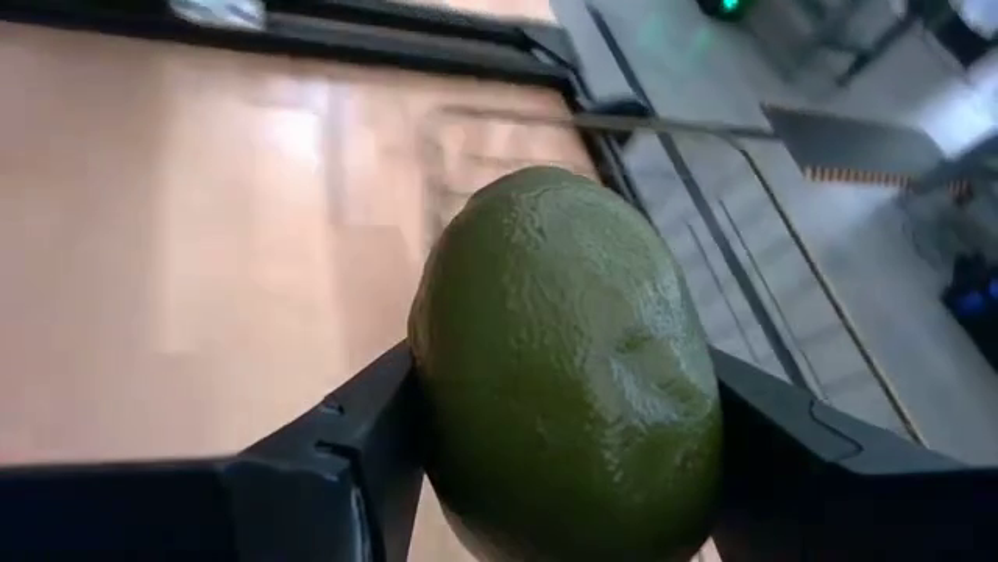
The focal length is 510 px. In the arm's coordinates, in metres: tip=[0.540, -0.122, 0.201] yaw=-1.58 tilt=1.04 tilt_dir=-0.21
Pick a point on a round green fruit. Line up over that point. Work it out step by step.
Round green fruit: pixel (569, 367)
Where the gripper would land: (544, 366)
Offset right in the picture ≈ -0.011 m (measured in the arm's xy plane; from this camera angle, the point appears right of the landing spot)
Offset up in the picture ≈ -0.018 m
Picture right, in the arm's axes = (cos(yaw), sin(yaw)) = (cos(-1.58), sin(-1.58)) = (-0.009, -1.000)
Picture up, in the arm's axes = (-sin(yaw), cos(yaw)) = (1.000, -0.009)
Move = offset right * picture right + offset up * picture up = -0.011 * (-0.009, -1.000) + (-0.018) * (1.000, -0.009) = (-0.018, 0.011) m
New position = tip + move = (0.540, -0.122) + (-0.018, 0.011) = (0.522, -0.111) m
Distance to move = sqrt((-0.018)^2 + 0.011^2) = 0.021 m
Lined up already (within 0.02 m)? 0.021 >= 0.02, so no
